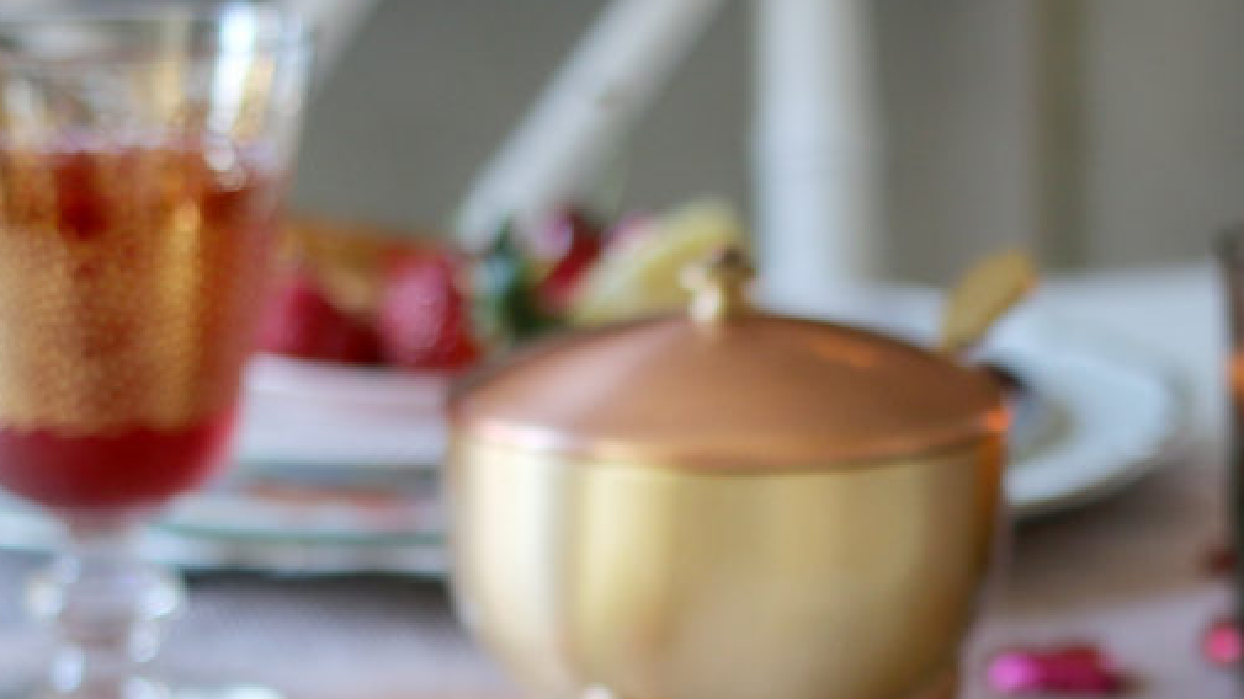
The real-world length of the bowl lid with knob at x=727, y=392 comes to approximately 10 centimeters.
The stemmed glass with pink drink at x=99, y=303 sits 80 centimeters from the camera.
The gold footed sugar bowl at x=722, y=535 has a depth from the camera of 73 centimeters.
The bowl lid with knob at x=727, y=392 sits 73 centimeters from the camera.
